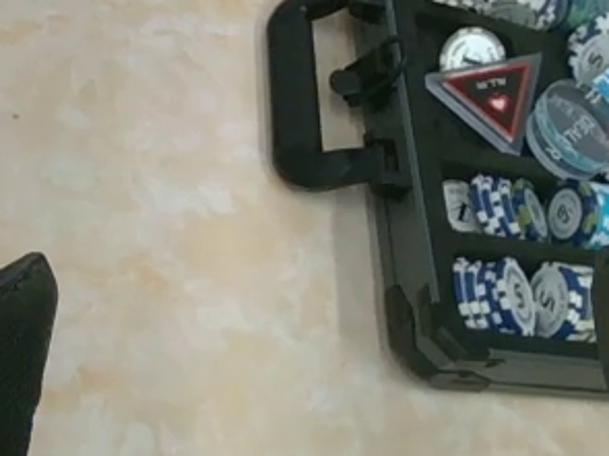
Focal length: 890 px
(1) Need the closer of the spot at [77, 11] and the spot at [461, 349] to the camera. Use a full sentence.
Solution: Between the spot at [461, 349] and the spot at [77, 11], the nearer to the camera turns out to be the spot at [461, 349].
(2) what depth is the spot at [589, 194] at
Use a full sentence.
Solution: The spot at [589, 194] is at a depth of 46.8 cm.
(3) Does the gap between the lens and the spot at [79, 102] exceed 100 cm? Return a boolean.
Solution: false
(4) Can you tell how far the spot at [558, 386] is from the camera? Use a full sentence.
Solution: The range from the camera to the spot at [558, 386] is 46.6 cm.
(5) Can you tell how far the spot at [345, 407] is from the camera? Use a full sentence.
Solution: From the viewpoint of this photo, the spot at [345, 407] is 43.2 cm away.
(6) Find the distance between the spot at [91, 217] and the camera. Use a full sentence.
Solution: The depth of the spot at [91, 217] is 42.6 cm.
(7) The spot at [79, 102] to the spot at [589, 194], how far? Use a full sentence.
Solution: In the real scene, the spot at [79, 102] and the spot at [589, 194] are separated by 26.9 cm, point to point.
